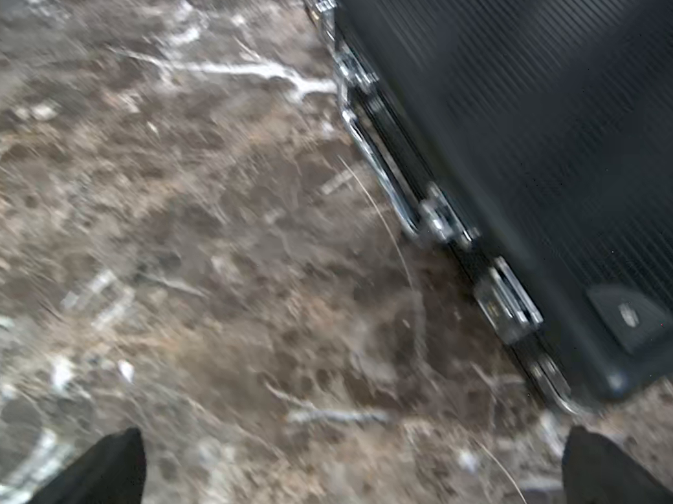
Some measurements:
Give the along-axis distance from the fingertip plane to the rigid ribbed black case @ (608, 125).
143 millimetres.
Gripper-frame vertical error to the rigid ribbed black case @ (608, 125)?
24 millimetres up.
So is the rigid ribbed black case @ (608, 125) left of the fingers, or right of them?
Right.
